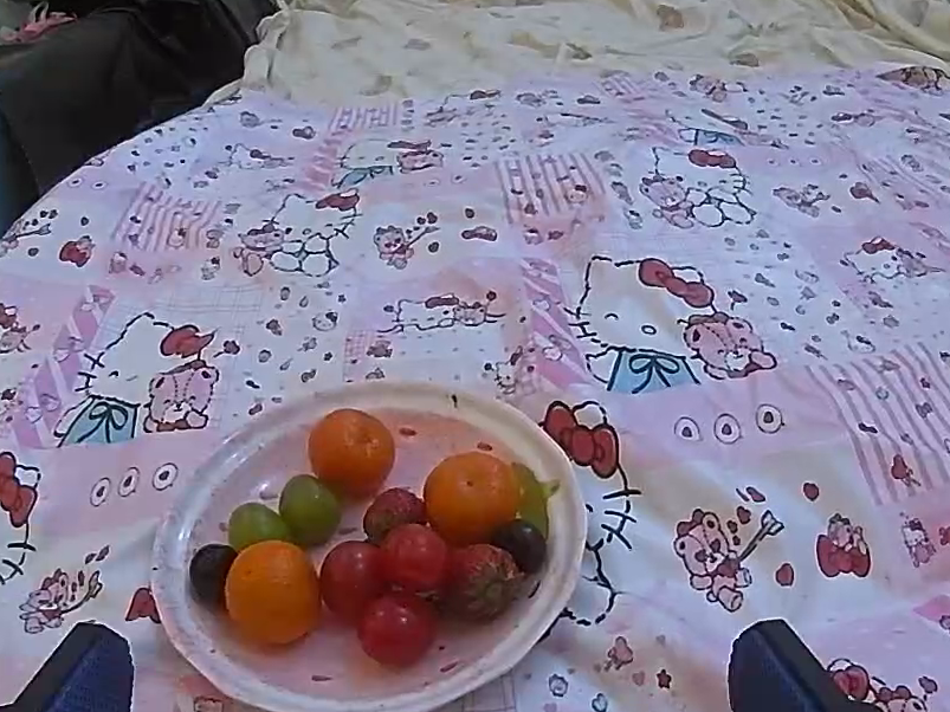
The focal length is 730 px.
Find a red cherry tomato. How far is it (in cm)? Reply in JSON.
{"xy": [415, 555], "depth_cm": 29.2}
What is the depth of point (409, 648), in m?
0.285
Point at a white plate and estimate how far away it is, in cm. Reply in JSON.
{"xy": [317, 678], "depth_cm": 28.7}
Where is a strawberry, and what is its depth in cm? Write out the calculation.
Location: (482, 576)
Edge pixels: (474, 621), (490, 546)
Apparent size = sqrt((490 - 474)**2 + (621 - 546)**2) = 77 px
Real size ~ 3.2 cm
Distance from the camera = focal length * real size / apparent size = 730 * 3.2 / 77 = 30.3 cm
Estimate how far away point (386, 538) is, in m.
0.302
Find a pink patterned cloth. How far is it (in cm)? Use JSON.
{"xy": [863, 374], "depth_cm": 34.7}
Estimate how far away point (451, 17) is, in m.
1.147
